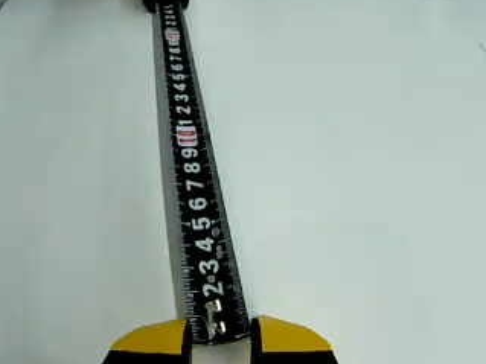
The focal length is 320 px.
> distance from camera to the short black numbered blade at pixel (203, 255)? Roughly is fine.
0.14 m
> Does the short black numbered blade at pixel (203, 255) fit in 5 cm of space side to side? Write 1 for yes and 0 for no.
1
